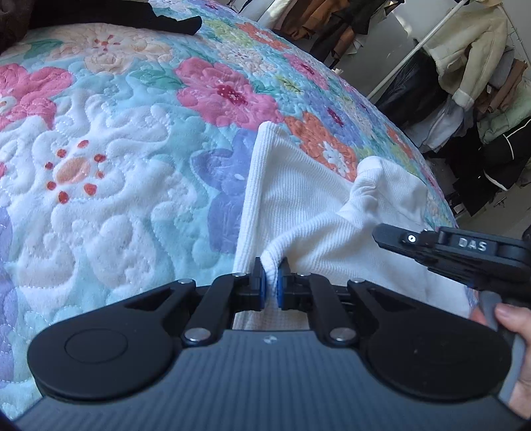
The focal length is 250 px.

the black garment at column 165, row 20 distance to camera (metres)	0.297
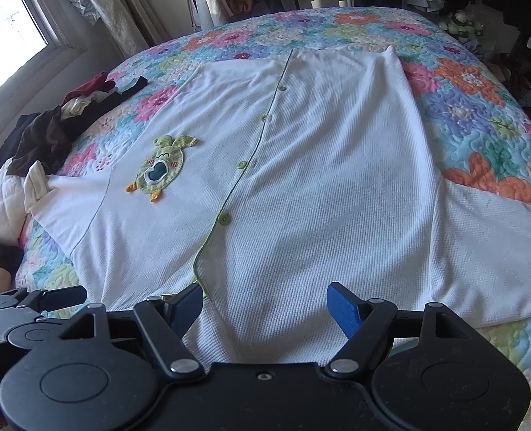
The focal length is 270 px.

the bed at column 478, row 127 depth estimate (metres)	0.336
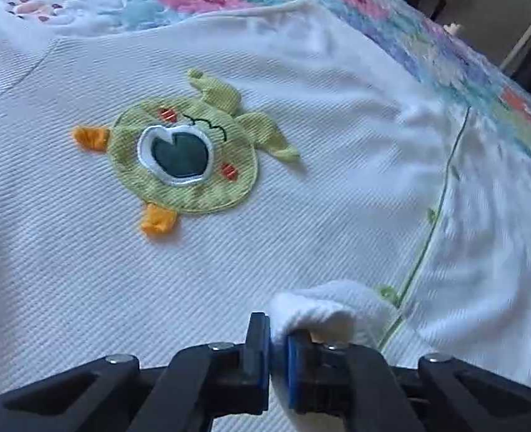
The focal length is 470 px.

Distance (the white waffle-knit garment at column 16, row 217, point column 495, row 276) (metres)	0.353
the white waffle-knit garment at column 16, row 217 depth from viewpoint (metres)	0.204
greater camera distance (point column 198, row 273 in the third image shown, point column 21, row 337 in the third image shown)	point column 198, row 273 in the third image shown
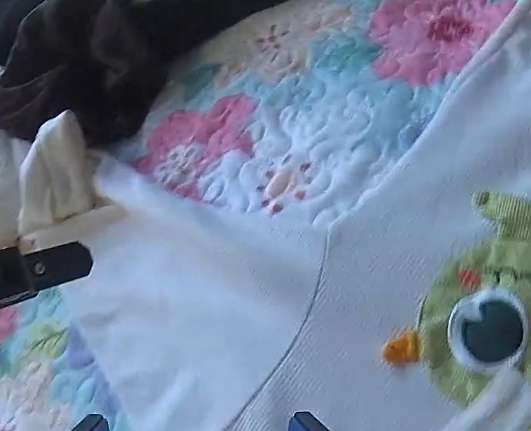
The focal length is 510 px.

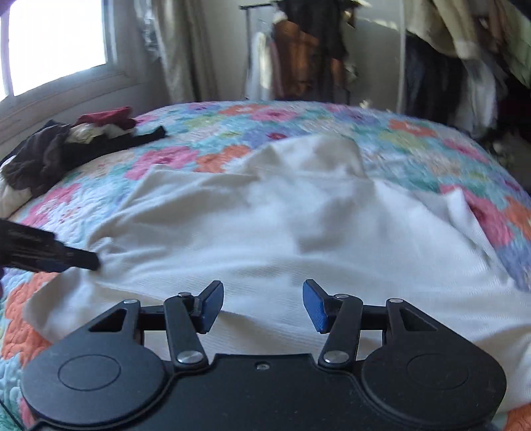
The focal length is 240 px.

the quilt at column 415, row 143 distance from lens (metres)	0.509
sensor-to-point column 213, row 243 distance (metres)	0.266
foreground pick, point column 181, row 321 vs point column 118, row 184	point column 181, row 321
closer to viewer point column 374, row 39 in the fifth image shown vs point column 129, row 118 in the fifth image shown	point column 129, row 118 in the fifth image shown
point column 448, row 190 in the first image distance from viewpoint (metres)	1.604
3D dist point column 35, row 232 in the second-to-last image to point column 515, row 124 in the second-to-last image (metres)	0.446
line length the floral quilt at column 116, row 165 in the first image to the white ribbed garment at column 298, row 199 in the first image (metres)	0.162
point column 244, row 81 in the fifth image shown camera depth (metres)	1.346
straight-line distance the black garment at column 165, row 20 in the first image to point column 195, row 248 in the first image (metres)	0.381
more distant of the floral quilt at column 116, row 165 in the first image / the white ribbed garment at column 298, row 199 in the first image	white ribbed garment
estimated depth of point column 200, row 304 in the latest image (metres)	0.097
